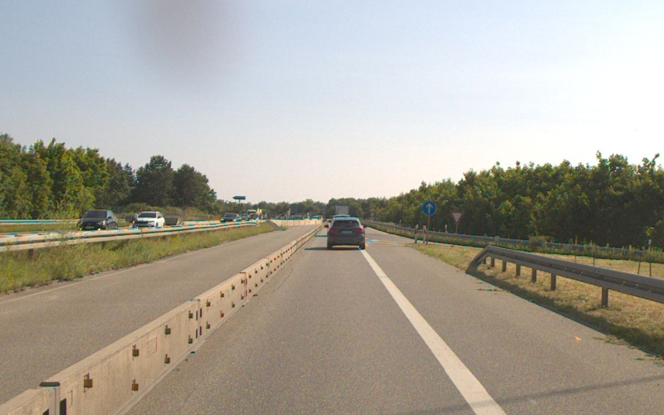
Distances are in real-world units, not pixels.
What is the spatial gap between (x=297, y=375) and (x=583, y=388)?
2646 millimetres

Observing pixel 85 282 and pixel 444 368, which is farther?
pixel 85 282

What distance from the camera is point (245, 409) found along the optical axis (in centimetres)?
788

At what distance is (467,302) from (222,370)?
8911 mm

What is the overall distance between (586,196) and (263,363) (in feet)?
193

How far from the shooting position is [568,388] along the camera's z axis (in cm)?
900

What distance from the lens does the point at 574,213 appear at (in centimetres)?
6600

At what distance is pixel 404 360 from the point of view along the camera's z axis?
10.6 m

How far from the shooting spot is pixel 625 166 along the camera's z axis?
219 ft

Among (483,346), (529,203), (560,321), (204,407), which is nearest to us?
(204,407)

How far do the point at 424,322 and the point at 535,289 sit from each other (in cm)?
651

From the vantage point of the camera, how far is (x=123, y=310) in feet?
53.2

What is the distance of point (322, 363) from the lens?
34.3ft

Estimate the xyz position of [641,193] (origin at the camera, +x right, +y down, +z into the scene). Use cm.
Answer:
(1925, -85, 6158)

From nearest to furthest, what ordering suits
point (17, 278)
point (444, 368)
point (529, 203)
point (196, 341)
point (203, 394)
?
point (203, 394) → point (444, 368) → point (196, 341) → point (17, 278) → point (529, 203)

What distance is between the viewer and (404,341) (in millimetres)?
12247

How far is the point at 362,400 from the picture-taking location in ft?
27.3

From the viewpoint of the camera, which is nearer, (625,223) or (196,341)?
(196,341)

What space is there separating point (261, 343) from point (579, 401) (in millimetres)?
4549

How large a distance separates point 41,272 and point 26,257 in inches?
176

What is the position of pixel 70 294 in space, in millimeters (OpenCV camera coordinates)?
(-4968, 1584, 19145)

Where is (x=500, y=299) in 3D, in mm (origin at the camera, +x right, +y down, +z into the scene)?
(3184, 1658, 18733)

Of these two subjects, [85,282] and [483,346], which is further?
[85,282]
